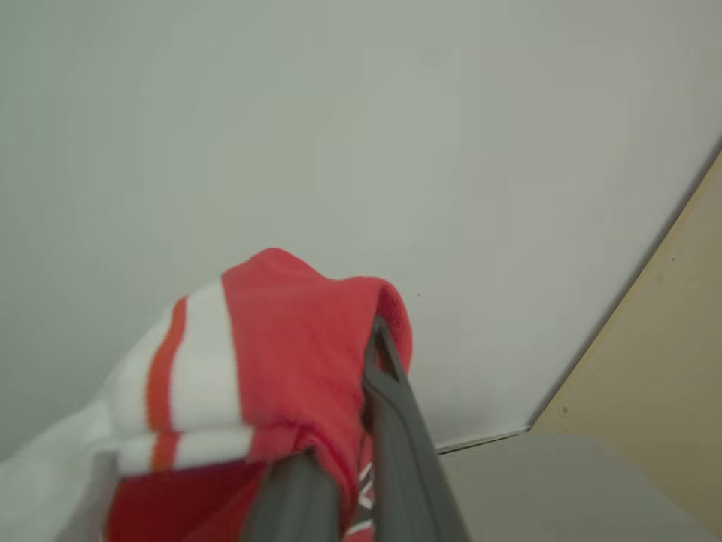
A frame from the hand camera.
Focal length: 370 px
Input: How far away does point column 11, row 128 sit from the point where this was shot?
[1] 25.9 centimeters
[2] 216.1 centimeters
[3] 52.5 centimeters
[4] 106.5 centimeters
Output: 1
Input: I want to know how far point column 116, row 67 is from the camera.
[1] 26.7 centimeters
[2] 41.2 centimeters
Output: 1
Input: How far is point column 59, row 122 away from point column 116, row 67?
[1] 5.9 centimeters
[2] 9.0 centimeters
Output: 1
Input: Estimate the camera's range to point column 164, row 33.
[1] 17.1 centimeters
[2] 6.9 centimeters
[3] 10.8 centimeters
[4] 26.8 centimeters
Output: 4
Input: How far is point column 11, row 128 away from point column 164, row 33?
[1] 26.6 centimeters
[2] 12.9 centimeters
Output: 2
